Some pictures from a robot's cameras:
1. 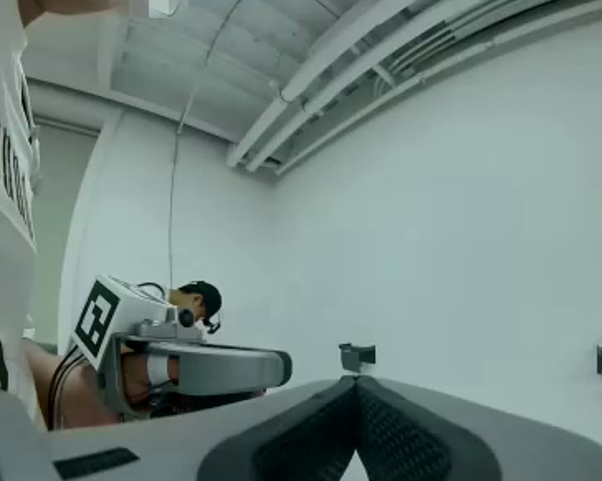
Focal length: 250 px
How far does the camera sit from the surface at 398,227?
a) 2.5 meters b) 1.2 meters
b) 1.2 meters
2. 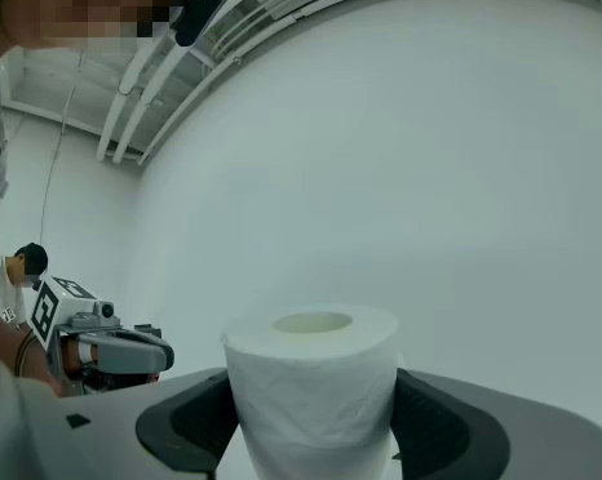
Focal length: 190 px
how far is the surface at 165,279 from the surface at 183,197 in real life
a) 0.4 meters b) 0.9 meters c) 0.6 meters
a) 0.4 meters
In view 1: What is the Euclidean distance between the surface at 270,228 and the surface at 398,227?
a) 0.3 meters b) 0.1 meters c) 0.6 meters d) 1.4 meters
d) 1.4 meters
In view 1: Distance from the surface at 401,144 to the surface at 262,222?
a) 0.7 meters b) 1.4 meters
b) 1.4 meters
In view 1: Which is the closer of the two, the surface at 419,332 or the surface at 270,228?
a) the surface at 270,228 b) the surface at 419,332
b) the surface at 419,332
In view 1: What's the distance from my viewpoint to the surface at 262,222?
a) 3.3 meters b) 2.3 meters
b) 2.3 meters
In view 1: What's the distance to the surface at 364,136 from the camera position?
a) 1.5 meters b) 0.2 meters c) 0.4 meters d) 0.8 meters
a) 1.5 meters
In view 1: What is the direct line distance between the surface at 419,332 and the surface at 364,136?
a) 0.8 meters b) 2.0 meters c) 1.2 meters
c) 1.2 meters
